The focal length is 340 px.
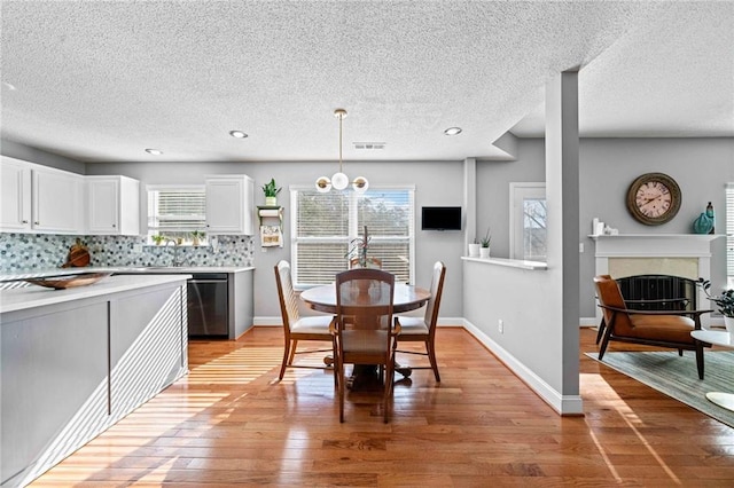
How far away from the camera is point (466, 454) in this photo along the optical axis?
194cm

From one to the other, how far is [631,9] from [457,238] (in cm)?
338

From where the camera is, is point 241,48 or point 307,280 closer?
point 241,48

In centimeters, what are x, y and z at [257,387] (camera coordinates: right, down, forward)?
(-91, 120, 284)

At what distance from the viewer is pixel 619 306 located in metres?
3.34

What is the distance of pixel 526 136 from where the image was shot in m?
4.77

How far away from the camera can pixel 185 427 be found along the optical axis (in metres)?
2.22

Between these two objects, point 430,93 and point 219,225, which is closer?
point 430,93

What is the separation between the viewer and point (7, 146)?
156 inches

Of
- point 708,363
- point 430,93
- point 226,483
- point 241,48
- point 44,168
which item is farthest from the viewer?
point 44,168

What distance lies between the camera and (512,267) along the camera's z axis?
319cm

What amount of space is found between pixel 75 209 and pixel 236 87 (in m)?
3.48

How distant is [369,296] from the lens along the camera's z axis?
235cm

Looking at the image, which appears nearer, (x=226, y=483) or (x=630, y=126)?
(x=226, y=483)

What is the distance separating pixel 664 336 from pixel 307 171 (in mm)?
4492

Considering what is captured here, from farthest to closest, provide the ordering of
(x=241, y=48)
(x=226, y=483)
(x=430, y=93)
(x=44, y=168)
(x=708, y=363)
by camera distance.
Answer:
(x=44, y=168), (x=708, y=363), (x=430, y=93), (x=241, y=48), (x=226, y=483)

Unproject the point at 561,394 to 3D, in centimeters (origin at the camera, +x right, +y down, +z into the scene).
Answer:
(136, 106, 238)

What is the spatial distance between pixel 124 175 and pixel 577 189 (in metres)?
5.68

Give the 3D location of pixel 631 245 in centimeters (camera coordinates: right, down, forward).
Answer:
(351, 2, 452)

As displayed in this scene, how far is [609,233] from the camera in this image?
4.54m

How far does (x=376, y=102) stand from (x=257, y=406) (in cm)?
260

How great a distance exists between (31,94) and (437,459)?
4.01 meters

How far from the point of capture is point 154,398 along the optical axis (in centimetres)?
263
